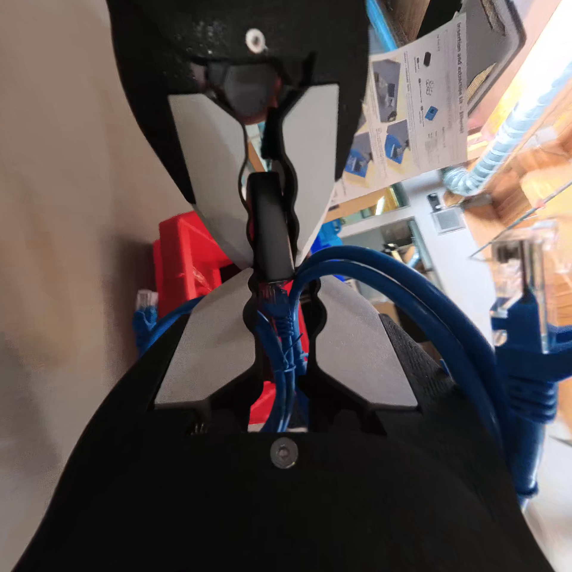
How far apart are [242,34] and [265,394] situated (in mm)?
291

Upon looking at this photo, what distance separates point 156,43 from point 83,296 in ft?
0.585

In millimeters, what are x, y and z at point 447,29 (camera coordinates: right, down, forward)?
(340, -540, 506)

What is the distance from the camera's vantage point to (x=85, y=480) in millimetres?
49

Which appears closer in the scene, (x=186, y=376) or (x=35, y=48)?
(x=186, y=376)

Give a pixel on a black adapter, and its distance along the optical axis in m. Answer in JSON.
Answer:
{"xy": [271, 228], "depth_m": 0.125}

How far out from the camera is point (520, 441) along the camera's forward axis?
0.191ft

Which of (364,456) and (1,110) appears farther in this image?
(1,110)

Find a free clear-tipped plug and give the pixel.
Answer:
(523, 309)

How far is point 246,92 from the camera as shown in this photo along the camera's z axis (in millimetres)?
109

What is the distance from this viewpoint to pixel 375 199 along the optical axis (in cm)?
63.5

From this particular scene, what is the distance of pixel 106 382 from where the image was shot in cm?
18.6

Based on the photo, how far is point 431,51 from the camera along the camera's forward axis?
21.02 inches

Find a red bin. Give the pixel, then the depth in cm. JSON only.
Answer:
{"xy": [185, 247], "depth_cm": 24.2}

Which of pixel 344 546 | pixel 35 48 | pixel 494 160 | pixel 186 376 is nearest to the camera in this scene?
pixel 344 546

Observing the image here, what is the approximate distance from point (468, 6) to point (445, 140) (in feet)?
0.847

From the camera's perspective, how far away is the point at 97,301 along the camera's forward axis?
0.195 meters

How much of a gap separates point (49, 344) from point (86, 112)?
0.222 m

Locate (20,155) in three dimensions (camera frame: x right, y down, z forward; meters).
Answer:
(-0.186, -0.091, 0.168)

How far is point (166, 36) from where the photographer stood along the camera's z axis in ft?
0.254
